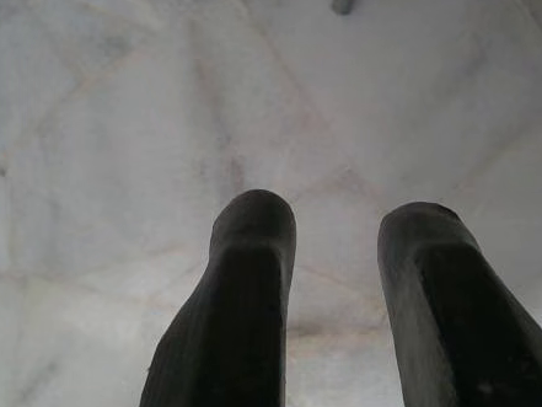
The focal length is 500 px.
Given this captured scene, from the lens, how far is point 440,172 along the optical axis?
622mm

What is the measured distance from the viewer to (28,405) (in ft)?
2.437

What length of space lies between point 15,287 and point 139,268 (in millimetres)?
194

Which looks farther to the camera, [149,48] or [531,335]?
[149,48]

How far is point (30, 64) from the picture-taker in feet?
2.426

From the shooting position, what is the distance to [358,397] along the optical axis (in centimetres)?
64.5

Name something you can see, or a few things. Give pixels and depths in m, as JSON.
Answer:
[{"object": "pale marble floor", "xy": [91, 87], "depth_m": 0.718}]

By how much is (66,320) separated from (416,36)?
613mm

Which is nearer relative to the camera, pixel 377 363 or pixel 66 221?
pixel 377 363

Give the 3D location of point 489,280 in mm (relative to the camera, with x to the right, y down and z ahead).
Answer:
(30, 11, 68)

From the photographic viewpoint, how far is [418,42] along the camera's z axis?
2.058ft

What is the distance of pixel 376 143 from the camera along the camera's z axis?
0.638 metres

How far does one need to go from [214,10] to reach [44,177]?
336mm

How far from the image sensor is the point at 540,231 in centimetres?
59.8

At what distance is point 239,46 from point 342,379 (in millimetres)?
460

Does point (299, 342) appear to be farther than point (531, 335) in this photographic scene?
Yes

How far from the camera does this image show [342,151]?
2.121ft

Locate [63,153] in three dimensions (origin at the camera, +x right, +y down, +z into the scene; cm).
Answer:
(-29.2, -7.1, 72.7)
